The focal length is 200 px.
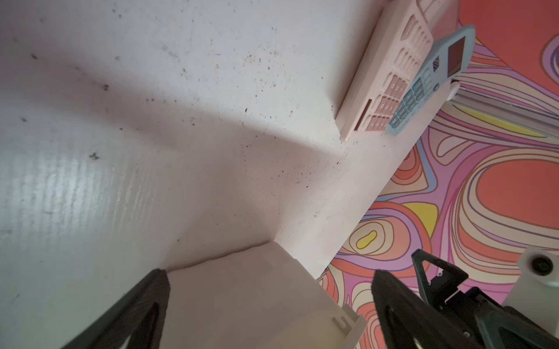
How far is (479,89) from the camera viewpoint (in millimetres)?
528

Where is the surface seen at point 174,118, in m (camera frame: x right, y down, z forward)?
(-0.063, -0.029, 0.116)

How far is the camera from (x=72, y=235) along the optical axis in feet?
0.372

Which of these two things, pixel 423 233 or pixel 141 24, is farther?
pixel 423 233

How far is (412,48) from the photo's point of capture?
0.203m

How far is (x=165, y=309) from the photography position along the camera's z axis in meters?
0.094

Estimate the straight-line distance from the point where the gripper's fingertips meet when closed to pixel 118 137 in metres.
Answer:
0.109

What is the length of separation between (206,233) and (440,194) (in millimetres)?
699

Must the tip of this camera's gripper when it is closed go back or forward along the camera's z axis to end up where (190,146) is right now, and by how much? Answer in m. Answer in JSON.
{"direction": "forward", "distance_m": 0.036}

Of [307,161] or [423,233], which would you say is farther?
[423,233]

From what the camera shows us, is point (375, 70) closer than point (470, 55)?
Yes

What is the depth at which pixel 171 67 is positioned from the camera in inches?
3.98

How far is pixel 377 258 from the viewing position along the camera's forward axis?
0.700 metres

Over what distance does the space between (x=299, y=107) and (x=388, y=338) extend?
0.158 m

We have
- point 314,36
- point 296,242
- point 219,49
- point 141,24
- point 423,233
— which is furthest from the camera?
point 423,233

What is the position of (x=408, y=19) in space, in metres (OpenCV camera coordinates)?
(0.112, -0.125, 0.171)

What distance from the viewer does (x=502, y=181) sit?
523 millimetres

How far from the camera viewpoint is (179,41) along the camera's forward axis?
0.097 m

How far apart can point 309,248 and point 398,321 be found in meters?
0.393

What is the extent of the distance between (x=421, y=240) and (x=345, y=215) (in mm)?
322

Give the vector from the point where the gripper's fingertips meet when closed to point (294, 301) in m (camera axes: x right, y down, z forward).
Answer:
(0.014, 0.077, 0.110)

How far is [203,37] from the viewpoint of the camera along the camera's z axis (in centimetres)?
10.3

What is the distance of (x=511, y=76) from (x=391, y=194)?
0.390 meters

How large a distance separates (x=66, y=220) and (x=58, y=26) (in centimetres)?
9.0

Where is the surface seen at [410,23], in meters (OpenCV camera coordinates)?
(0.117, -0.125, 0.175)

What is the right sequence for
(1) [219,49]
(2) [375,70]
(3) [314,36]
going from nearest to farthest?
(1) [219,49]
(3) [314,36]
(2) [375,70]

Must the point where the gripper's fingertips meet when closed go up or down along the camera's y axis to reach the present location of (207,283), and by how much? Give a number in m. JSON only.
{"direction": "down", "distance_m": 0.050}
